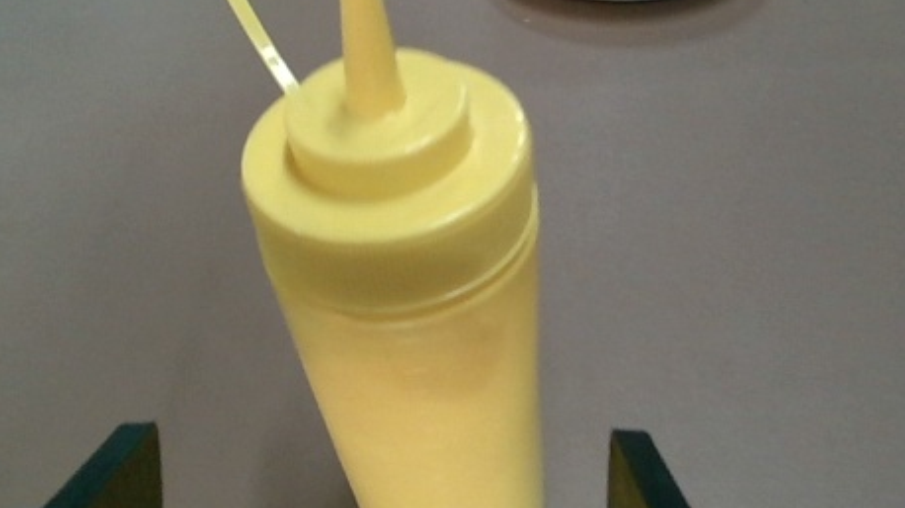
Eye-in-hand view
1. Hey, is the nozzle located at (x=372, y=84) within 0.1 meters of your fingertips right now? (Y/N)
Y
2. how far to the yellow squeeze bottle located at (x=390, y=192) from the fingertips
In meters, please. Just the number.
0.061
